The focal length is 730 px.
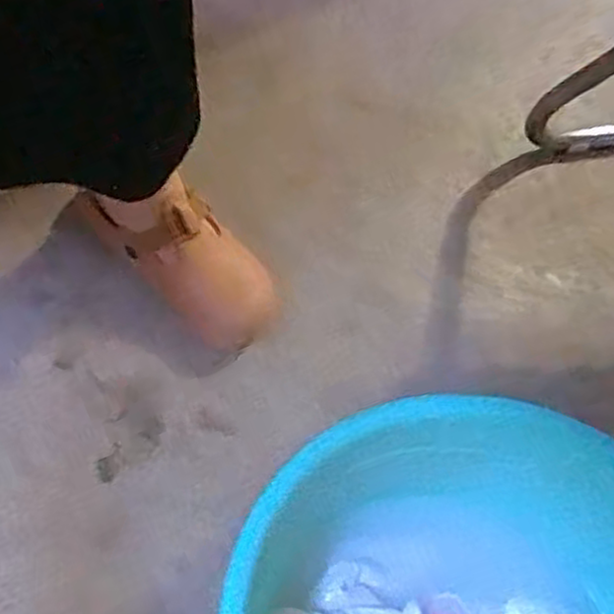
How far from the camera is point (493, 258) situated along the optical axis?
0.86 m

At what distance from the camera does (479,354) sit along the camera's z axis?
0.77m

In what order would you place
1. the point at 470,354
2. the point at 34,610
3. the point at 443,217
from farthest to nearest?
1. the point at 443,217
2. the point at 470,354
3. the point at 34,610

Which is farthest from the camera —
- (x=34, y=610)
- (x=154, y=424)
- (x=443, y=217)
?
(x=443, y=217)

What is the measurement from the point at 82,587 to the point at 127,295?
29.4cm

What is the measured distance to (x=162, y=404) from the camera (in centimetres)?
69.4

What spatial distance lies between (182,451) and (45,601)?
0.18m

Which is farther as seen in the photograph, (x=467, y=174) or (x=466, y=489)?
(x=467, y=174)

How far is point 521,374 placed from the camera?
0.76 meters

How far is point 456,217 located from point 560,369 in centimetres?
21.2

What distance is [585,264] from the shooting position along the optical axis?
0.87 meters

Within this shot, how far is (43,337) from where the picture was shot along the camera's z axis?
2.307 ft

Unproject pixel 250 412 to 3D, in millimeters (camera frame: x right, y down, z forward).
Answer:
(-56, 104, 709)

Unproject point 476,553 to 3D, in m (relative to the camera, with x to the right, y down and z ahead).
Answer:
(0.137, 0.203, 0.609)

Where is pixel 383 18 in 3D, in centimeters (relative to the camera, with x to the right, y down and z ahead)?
(9.9, -39.1, 107.3)

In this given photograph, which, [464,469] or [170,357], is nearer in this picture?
[464,469]

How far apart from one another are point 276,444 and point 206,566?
0.13 m

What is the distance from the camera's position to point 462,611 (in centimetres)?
60.0

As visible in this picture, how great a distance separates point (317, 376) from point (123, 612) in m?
0.30

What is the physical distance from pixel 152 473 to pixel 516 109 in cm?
63.5

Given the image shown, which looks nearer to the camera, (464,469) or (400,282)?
(464,469)

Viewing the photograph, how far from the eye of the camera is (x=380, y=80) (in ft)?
3.28

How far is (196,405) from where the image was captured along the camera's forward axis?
0.70 meters
